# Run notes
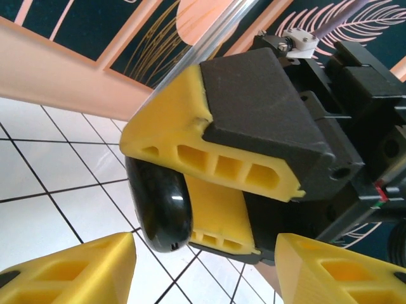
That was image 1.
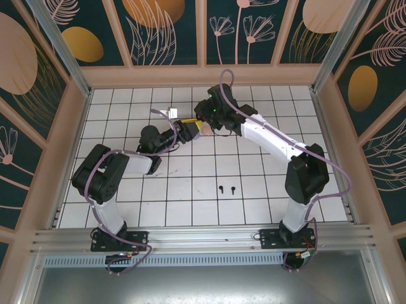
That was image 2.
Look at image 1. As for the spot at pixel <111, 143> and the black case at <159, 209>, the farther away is the spot at pixel <111, 143>.
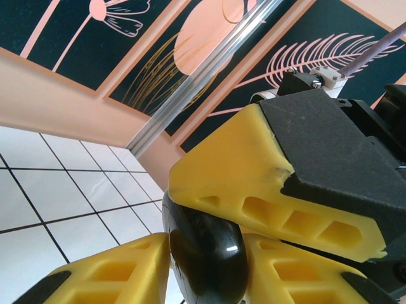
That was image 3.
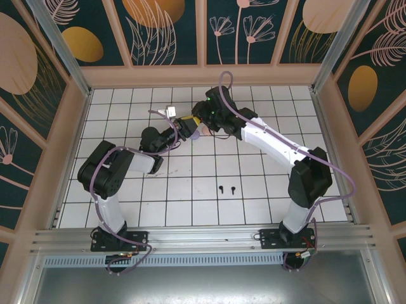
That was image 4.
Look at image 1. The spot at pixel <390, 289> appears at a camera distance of 6 centimetres.
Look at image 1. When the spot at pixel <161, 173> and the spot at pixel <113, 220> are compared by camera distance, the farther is the spot at pixel <113, 220>.
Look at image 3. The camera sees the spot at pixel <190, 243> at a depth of 8 centimetres.
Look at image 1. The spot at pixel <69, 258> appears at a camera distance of 7 centimetres.
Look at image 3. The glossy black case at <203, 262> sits 7 centimetres from the camera.
